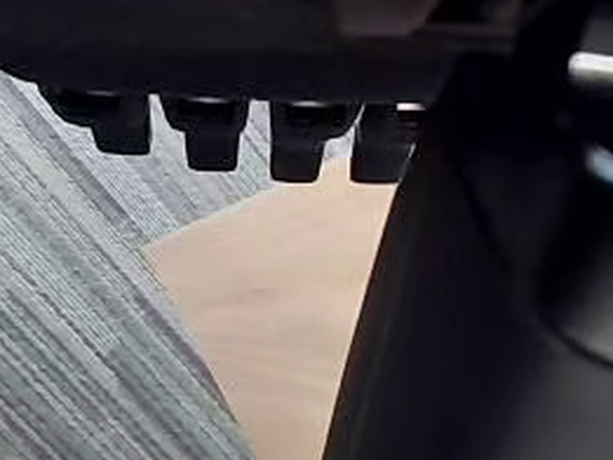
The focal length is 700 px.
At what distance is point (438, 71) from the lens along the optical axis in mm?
63

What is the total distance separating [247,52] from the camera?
2.48 inches

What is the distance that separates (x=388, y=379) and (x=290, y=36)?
30 millimetres

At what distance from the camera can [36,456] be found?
0.55 metres

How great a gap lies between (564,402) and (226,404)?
1.792ft

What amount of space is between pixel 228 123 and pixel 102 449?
1.682 ft

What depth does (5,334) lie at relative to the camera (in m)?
0.54

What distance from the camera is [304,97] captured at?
77mm

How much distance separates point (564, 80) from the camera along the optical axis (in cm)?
5.0

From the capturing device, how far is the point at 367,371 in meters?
0.06

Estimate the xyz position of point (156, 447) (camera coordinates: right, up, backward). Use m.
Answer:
(-0.130, -0.186, -0.592)

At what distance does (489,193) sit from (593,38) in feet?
0.04

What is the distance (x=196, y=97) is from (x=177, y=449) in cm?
56.7

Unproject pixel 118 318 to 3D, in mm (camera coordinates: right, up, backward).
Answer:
(-162, -75, -589)

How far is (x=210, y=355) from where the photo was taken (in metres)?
0.55

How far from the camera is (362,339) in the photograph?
0.231 ft

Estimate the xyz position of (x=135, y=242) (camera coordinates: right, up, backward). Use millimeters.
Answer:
(-151, -11, -603)
